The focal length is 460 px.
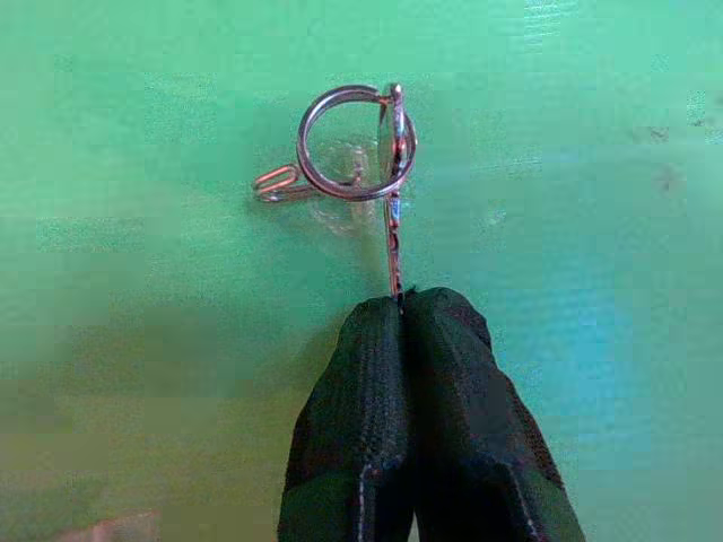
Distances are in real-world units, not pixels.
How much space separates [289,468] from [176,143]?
83 millimetres

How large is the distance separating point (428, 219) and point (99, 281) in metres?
0.079

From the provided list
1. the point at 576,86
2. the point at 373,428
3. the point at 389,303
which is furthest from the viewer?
the point at 576,86

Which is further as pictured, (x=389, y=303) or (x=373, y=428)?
(x=389, y=303)

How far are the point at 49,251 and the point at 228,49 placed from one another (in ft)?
0.216

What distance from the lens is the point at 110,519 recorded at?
97mm

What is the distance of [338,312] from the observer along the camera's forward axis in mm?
106

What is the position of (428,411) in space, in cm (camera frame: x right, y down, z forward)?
(1.0, 2.1, 6.6)

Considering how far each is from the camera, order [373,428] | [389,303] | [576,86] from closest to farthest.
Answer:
[373,428], [389,303], [576,86]

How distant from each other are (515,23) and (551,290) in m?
0.071

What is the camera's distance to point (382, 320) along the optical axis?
3.31 inches

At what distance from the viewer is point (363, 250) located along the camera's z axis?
0.355 feet

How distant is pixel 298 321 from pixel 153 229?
4.1 cm

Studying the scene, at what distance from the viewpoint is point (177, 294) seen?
0.106 meters

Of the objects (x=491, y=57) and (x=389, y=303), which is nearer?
(x=389, y=303)

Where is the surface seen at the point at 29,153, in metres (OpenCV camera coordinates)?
(-0.081, -0.027, 0.111)

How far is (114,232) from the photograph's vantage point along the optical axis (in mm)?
108

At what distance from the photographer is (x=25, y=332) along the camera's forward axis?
10.4cm

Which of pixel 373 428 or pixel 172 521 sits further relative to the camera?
pixel 172 521

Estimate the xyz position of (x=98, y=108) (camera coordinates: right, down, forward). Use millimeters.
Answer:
(-65, -39, 113)

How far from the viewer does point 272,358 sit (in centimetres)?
10.4

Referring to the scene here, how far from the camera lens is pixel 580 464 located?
10.1cm

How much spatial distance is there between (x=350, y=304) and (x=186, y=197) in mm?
47
